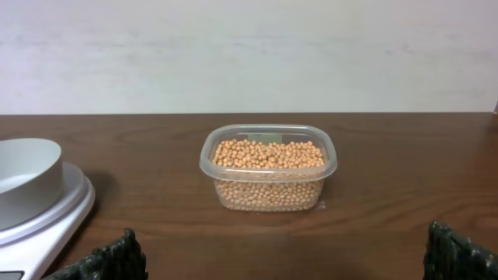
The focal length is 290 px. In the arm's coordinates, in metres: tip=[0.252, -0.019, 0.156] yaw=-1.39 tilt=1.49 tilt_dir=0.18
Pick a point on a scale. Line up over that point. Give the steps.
Scale: pixel (33, 240)
Spot straight below the gripper: below the picture
Error right in the picture ≈ -0.241 m
Error up in the picture ≈ 0.135 m
Picture right, in the arm's axes = (cos(yaw), sin(yaw)) = (cos(-1.39), sin(-1.39)) = (0.180, -0.984)
Picture up, in the arm's axes = (-sin(yaw), cos(yaw)) = (0.984, 0.180)
Move = error right × picture right + error up × picture up = -0.241 × (0.180, -0.984) + 0.135 × (0.984, 0.180) = (0.089, 0.261) m
New position = tip + move = (0.252, -0.019) + (0.089, 0.261) = (0.341, 0.242) m
Length of the move = √(0.089² + 0.261²) = 0.276 m
Already lined up (within 0.02 m)? 0.276 ≥ 0.02, so no
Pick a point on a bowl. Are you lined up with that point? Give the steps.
Bowl: pixel (30, 154)
Spot straight below the gripper: below the picture
Error right in the picture ≈ -0.287 m
Error up in the picture ≈ 0.218 m
Picture right, in the arm's axes = (cos(yaw), sin(yaw)) = (cos(-1.39), sin(-1.39)) = (0.180, -0.984)
Picture up, in the arm's axes = (-sin(yaw), cos(yaw)) = (0.984, 0.180)
Move = error right × picture right + error up × picture up = -0.287 × (0.180, -0.984) + 0.218 × (0.984, 0.180) = (0.163, 0.322) m
New position = tip + move = (0.252, -0.019) + (0.163, 0.322) = (0.415, 0.303) m
Length of the move = √(0.163² + 0.322²) = 0.361 m
Lined up (within 0.02 m)? 0.361 ≥ 0.02, so no
